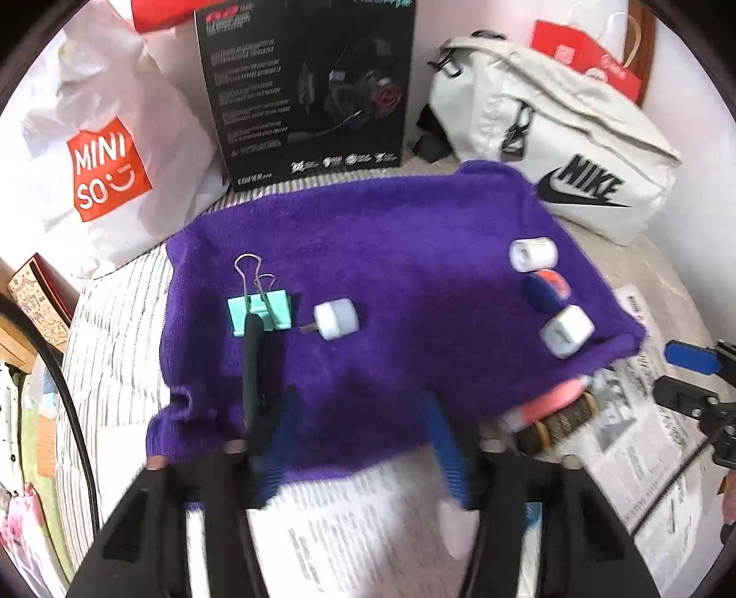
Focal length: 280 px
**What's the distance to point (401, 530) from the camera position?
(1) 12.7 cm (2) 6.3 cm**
(1)

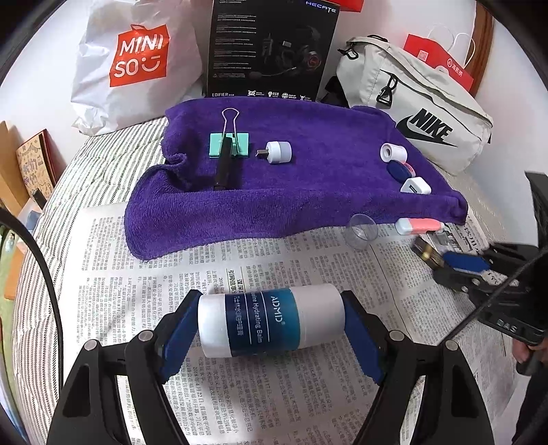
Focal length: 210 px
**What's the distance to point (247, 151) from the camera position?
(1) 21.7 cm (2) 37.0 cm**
(1)

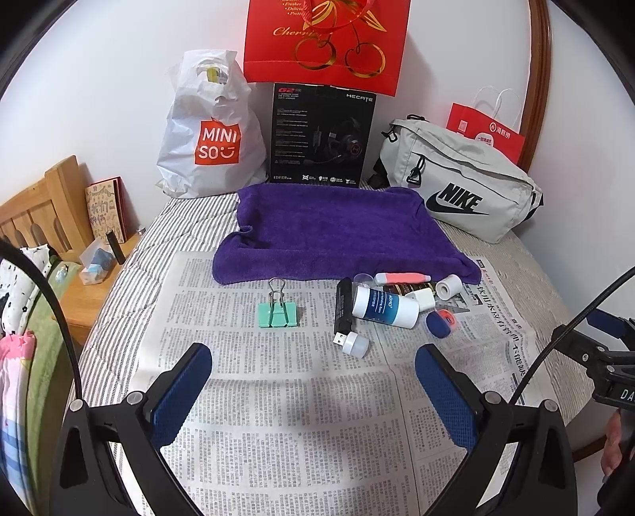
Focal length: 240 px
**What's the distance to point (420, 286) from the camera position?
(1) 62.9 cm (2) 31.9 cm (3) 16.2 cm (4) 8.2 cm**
(2)

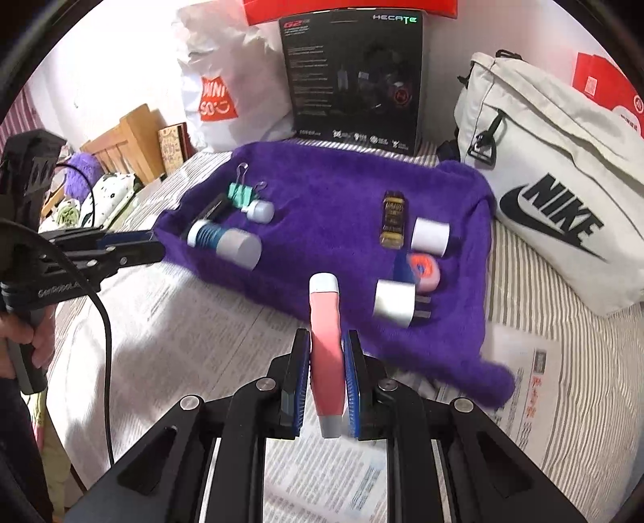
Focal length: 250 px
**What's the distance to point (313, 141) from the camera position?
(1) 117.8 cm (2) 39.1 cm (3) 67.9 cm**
(2)

